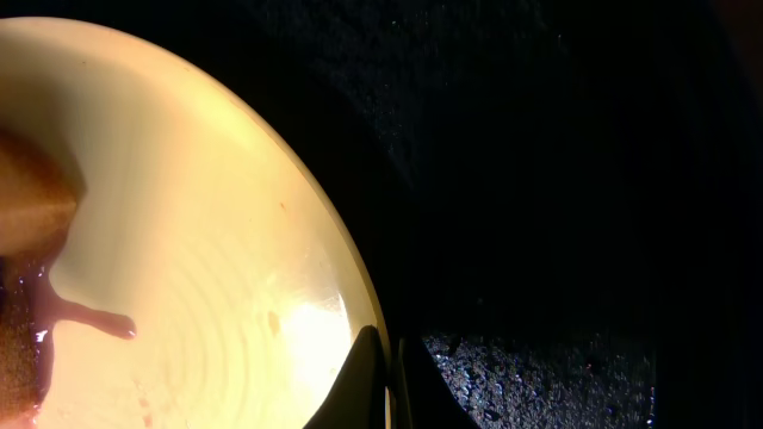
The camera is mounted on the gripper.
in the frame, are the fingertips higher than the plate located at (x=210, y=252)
No.
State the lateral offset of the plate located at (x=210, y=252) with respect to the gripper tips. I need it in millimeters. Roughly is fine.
Probably 47 millimetres left.
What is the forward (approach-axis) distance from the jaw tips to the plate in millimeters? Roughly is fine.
Around 22 millimetres to go.
